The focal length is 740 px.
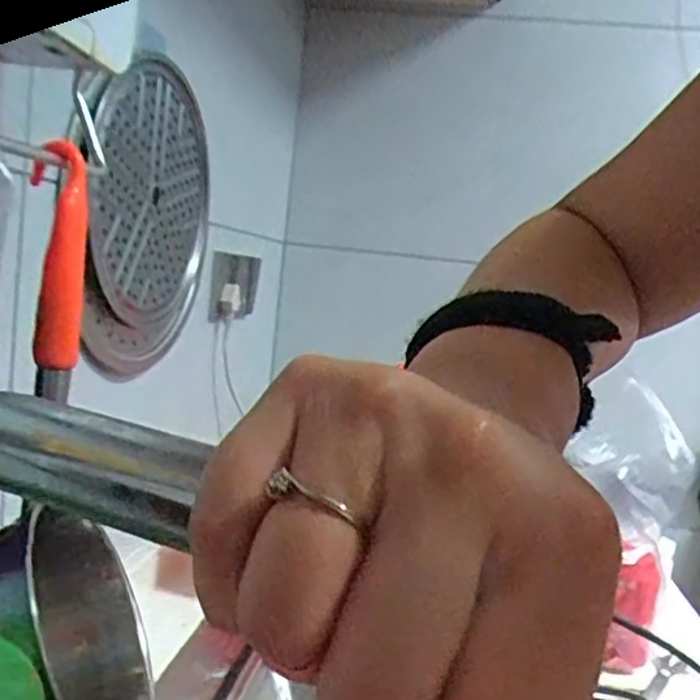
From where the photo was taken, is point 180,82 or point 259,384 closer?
point 180,82

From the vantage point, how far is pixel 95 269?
1.849 feet

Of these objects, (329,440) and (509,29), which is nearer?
(329,440)

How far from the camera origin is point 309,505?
0.421 feet

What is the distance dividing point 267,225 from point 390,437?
2.713ft

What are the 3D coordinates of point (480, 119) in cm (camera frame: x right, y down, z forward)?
(19.7, -34.7, 110.9)

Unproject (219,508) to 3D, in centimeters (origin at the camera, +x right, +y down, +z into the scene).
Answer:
(-2.4, 2.9, 13.6)

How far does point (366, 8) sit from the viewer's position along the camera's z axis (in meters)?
0.700

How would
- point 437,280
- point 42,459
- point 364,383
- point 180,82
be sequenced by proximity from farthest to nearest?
point 437,280 > point 180,82 > point 42,459 > point 364,383

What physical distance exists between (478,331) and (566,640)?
0.134 m

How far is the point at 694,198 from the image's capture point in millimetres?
325

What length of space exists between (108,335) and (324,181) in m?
0.488

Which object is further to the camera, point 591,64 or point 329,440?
point 591,64

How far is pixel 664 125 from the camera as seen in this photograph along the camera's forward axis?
0.333 m

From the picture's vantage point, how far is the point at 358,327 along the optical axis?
1.115 metres

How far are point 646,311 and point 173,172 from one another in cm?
44.3

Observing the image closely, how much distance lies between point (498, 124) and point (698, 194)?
868mm

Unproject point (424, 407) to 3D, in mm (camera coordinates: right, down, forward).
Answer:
(14, 11, 135)

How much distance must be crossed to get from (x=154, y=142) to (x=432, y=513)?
1.782 feet

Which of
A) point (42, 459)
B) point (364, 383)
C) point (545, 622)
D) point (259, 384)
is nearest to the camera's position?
point (545, 622)

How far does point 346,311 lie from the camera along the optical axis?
1.088 m

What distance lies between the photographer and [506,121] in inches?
45.14

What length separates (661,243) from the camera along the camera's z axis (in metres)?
0.331
